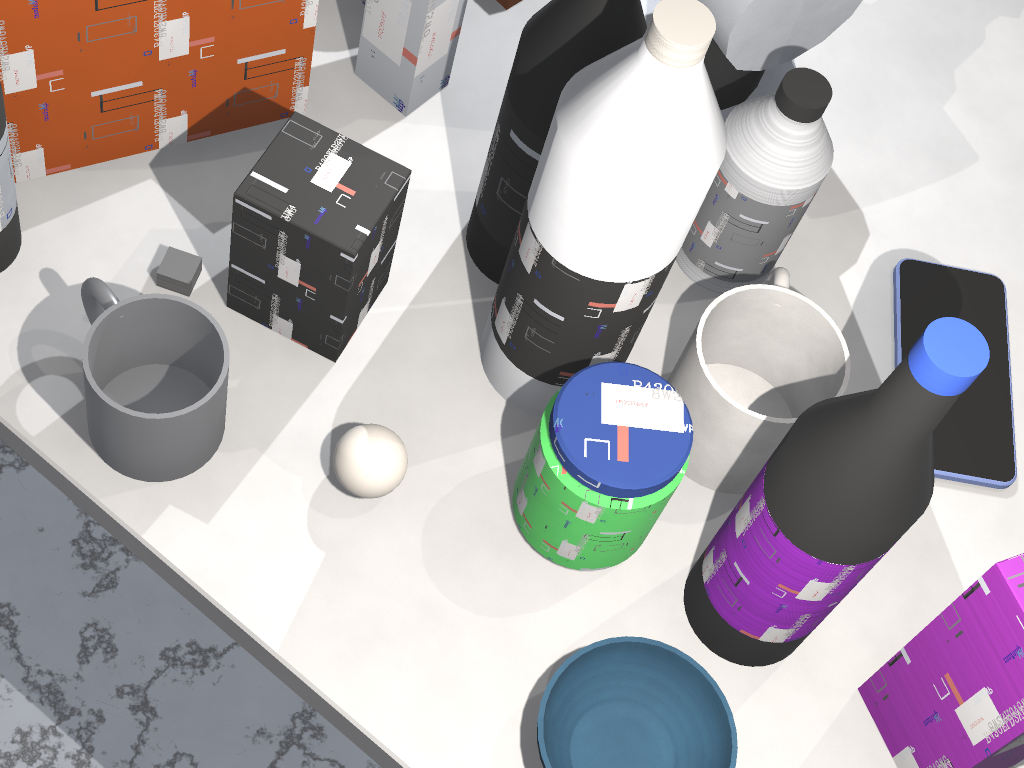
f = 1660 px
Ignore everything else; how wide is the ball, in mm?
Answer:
42
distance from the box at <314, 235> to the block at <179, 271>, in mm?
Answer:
132
